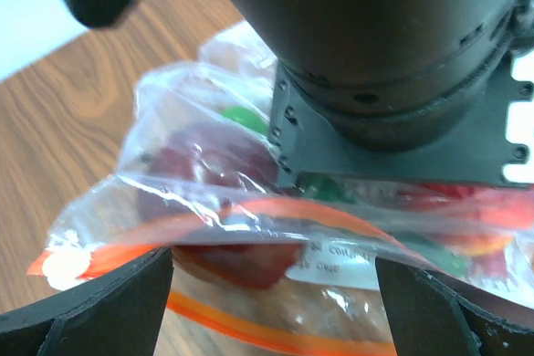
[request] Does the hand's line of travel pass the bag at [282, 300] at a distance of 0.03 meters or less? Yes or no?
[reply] No
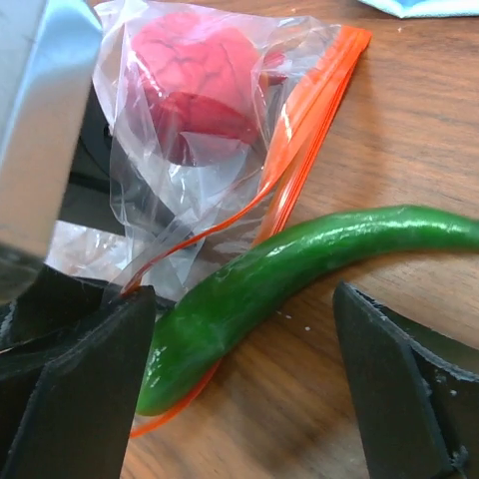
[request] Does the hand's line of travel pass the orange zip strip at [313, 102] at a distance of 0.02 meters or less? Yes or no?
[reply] No
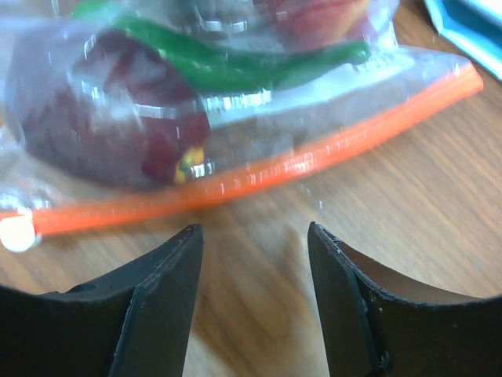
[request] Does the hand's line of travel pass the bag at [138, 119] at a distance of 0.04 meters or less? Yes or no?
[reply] No
